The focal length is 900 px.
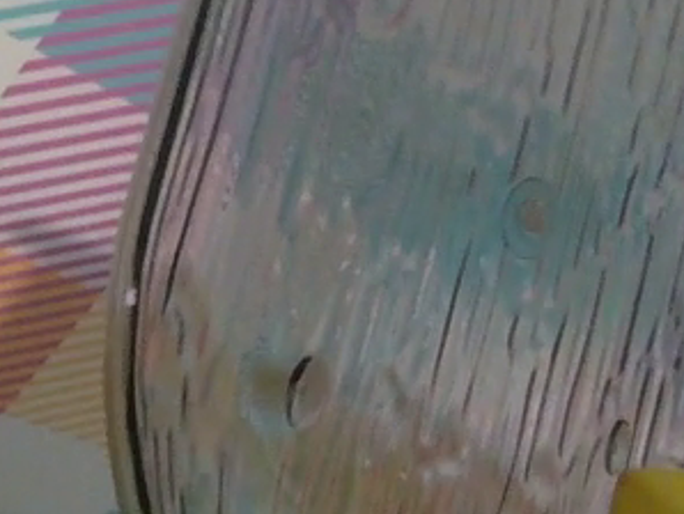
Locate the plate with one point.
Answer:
(517, 136)

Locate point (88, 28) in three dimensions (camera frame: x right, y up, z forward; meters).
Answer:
(-0.093, 0.084, 0.320)

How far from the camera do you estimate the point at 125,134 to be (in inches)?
13.86

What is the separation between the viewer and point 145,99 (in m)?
0.345

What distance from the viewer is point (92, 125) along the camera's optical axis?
0.346 meters

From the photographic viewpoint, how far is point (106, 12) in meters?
0.318

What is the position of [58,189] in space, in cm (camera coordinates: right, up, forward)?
(-11.6, 2.8, 36.0)

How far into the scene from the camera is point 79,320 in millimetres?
407

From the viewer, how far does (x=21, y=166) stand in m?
0.349

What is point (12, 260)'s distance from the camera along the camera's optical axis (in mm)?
377

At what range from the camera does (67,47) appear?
32.2cm
